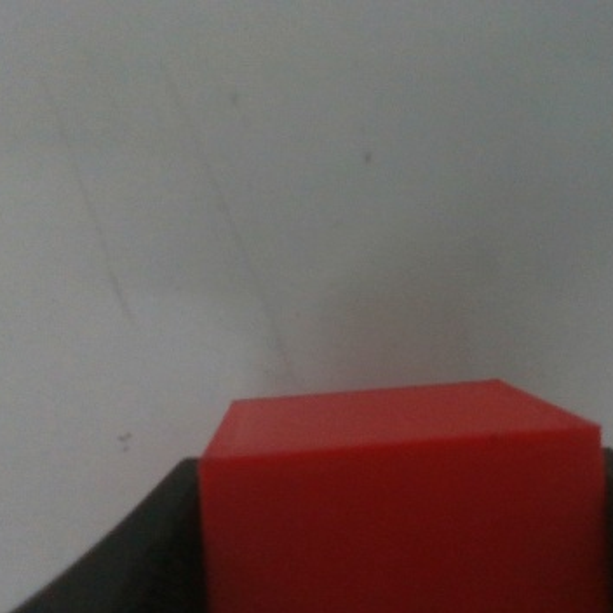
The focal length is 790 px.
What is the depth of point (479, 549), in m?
0.101
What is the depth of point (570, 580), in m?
0.103
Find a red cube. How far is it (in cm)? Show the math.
Location: (403, 504)
Edges: (203, 509), (604, 502)
Span in pixels = sqrt((604 - 203)^2 + (509 - 502)^2) = 401 px
True span: about 5.2 cm
Depth = focal length * true span / span in pixels = 790 * 5.2 / 401 = 10.2 cm
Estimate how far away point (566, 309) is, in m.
0.178
